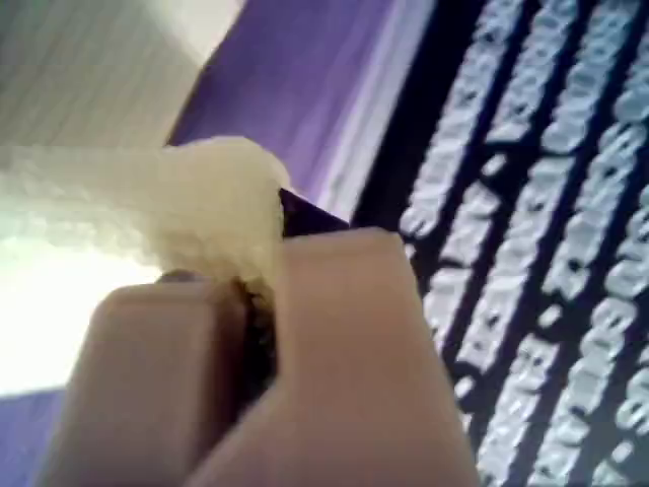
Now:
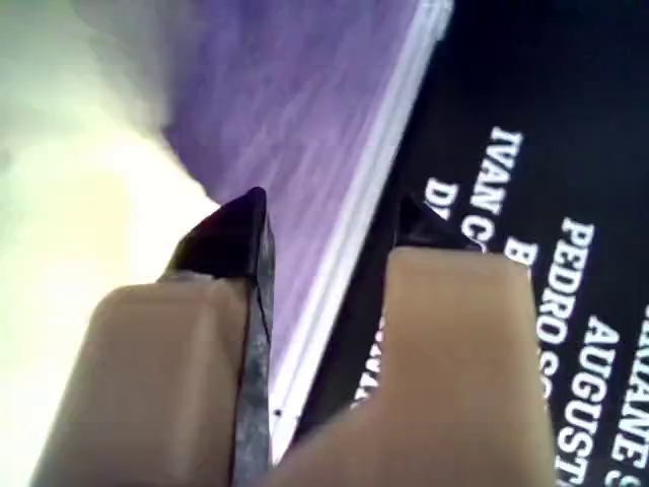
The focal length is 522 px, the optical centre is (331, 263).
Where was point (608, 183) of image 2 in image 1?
out of view
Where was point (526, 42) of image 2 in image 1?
out of view
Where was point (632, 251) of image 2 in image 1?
out of view
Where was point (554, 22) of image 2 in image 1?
out of view
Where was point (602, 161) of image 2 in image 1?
out of view
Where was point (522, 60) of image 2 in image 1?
out of view
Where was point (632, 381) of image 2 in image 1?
out of view
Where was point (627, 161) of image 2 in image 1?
out of view
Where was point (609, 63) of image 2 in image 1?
out of view
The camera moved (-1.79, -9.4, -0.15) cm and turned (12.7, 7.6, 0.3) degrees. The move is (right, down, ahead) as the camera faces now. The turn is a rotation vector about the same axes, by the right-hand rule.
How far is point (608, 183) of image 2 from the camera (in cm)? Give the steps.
Match in image 1: out of view, so can't triangulate
Depth by eye ≈ 49.8 cm
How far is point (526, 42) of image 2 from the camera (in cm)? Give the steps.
Match in image 1: out of view, so can't triangulate
Depth by eye ≈ 53.3 cm
